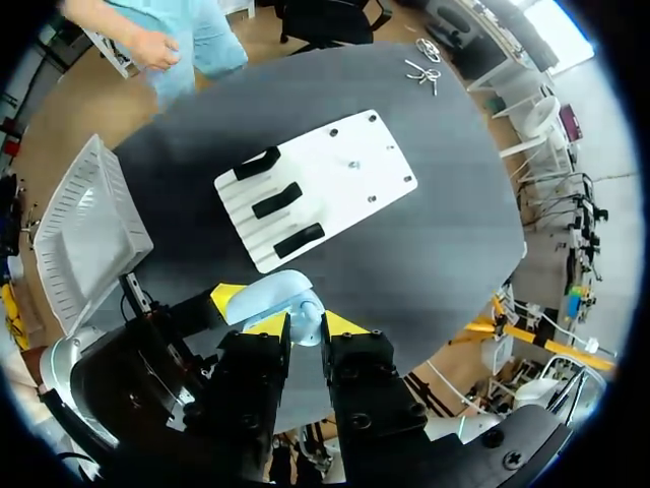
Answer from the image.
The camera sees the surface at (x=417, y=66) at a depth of 0.35 m.
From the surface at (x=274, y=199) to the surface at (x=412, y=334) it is 0.34 m.
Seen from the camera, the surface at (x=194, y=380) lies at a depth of 0.11 m.
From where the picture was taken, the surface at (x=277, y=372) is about 0.07 m away.
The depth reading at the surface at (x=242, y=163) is 0.30 m.
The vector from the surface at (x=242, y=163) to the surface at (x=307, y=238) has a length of 0.15 m.
